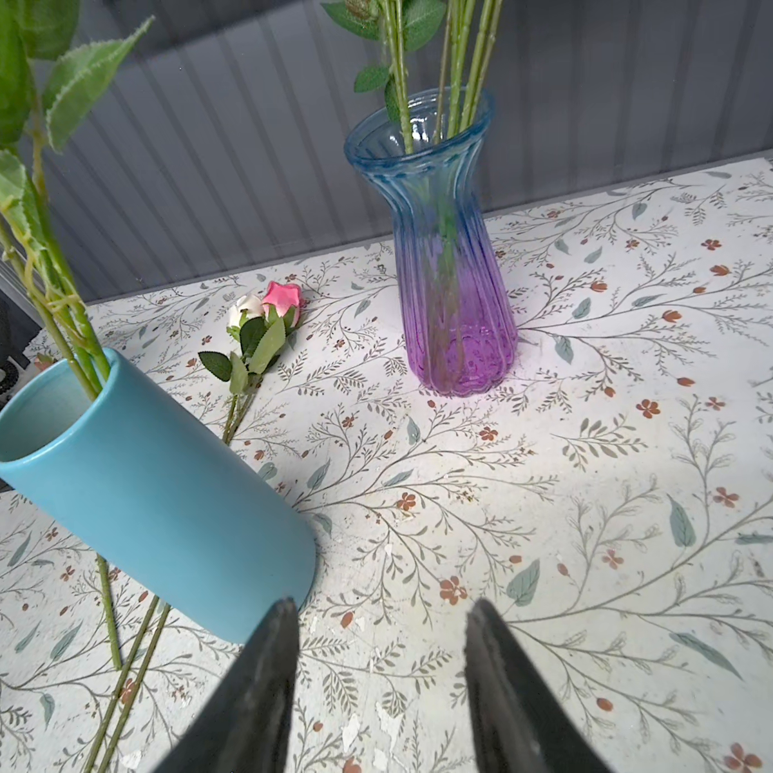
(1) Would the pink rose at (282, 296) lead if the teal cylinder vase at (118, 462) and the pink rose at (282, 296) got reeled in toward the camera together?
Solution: No
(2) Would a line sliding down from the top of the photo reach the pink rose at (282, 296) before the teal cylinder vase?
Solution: Yes
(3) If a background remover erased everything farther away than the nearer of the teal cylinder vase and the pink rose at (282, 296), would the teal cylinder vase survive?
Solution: Yes
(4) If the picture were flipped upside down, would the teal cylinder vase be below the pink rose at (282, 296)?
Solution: No
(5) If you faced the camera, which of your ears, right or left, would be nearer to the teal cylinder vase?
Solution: Right
